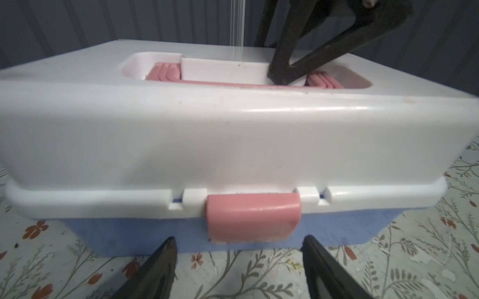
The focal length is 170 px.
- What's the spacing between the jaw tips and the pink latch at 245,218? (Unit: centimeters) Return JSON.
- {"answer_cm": 2}
